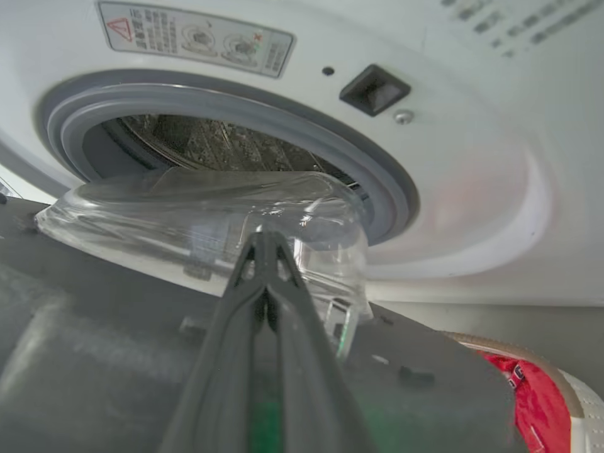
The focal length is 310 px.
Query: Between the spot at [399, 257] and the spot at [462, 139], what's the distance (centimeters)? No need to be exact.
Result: 22 cm
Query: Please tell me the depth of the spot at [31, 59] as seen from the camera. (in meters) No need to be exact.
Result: 0.14 m
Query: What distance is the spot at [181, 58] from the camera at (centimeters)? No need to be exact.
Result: 14 cm
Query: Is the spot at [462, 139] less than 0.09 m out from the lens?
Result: nope
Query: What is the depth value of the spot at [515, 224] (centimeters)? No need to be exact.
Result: 24 cm
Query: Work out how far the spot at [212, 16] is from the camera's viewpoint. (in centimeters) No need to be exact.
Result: 11 cm
